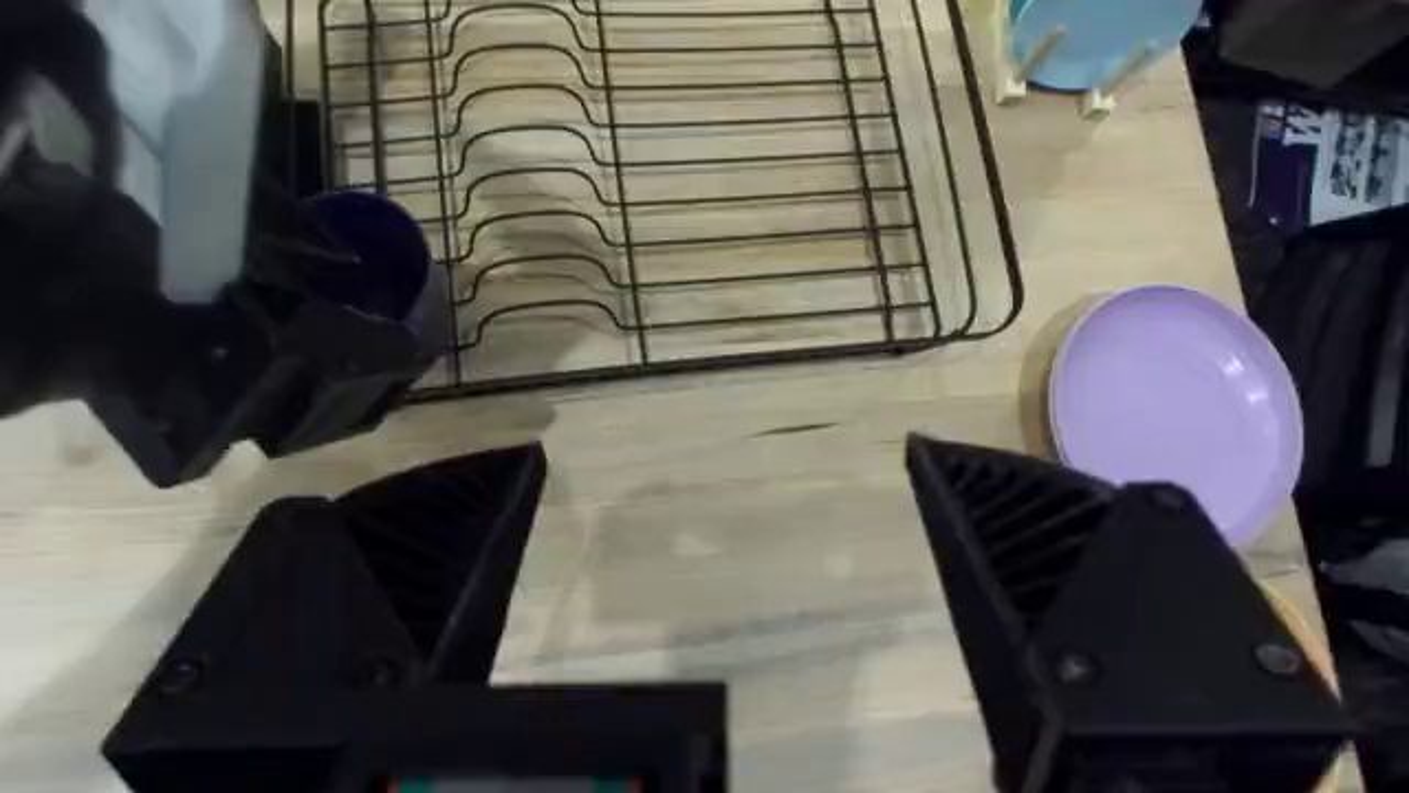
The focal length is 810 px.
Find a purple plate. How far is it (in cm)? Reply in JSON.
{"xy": [1165, 408], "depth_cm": 54.0}
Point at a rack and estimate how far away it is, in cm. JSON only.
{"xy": [659, 179], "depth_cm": 53.2}
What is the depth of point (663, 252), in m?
0.521
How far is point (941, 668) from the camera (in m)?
0.490
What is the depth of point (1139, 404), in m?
0.538
